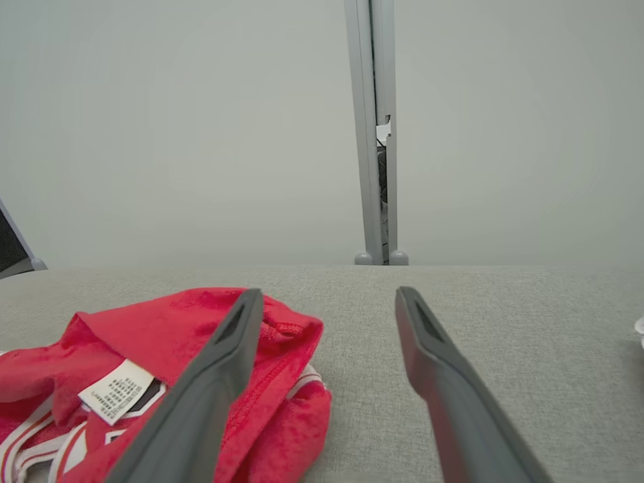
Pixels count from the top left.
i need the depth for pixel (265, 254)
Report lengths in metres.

0.773

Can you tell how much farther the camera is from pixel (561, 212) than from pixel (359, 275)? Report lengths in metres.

0.195

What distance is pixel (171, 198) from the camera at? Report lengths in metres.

0.771

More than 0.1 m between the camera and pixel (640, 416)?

yes

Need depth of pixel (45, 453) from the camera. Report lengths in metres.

0.199

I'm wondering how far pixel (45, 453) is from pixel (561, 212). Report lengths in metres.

0.745

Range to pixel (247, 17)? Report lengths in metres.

0.584

